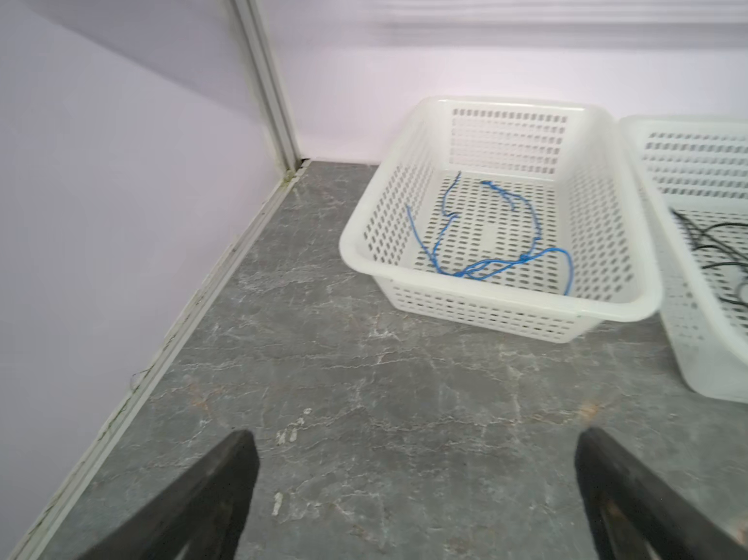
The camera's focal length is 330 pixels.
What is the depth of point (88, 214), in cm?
31.3
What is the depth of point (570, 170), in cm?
48.0
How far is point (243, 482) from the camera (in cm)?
9.0
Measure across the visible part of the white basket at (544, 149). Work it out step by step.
Physical size ≈ 26.7 cm
Opposite edges: (355, 209), (648, 228)
Size in the image = √((648 - 355)² + (228 - 209)²) = 294 px
